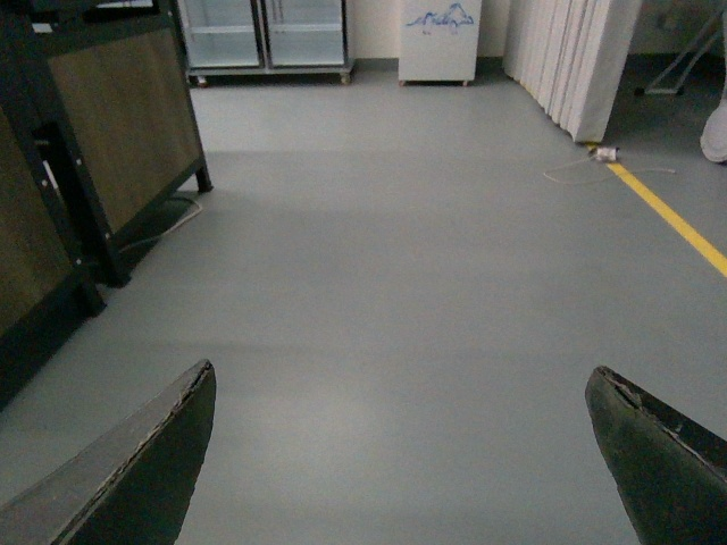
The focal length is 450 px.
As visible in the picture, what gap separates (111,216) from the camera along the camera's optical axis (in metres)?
1.219

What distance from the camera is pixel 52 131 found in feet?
3.344

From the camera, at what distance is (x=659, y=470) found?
0.078m

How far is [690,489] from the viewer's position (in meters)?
0.072

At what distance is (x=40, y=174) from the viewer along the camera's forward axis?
3.211ft

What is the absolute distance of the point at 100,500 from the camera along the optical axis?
0.062m

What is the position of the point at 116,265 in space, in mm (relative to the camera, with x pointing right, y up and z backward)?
(-662, 35, -1202)

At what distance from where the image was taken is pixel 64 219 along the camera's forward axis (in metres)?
1.050

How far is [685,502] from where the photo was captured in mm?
73

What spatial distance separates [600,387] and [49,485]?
10.0 cm

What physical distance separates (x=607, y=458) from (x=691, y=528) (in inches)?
0.79

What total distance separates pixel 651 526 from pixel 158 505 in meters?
0.087

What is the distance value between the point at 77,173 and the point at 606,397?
1.256 metres

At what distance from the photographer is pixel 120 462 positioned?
2.65 inches

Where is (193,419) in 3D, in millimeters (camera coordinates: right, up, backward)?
(-32, -27, -86)

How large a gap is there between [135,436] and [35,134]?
4.056 ft

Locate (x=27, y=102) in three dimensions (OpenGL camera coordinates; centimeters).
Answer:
(-70.8, 37.0, -94.4)
